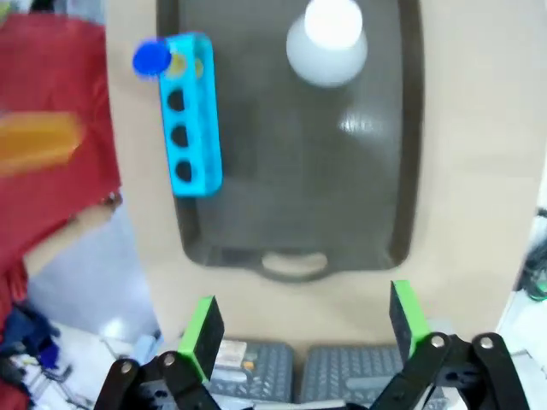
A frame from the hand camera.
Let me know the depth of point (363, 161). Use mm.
346 mm
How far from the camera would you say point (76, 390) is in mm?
2529 mm
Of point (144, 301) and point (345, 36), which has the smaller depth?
point (345, 36)
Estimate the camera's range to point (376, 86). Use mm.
311 mm
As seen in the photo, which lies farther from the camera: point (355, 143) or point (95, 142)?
point (95, 142)
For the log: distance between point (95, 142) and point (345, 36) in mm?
400 mm
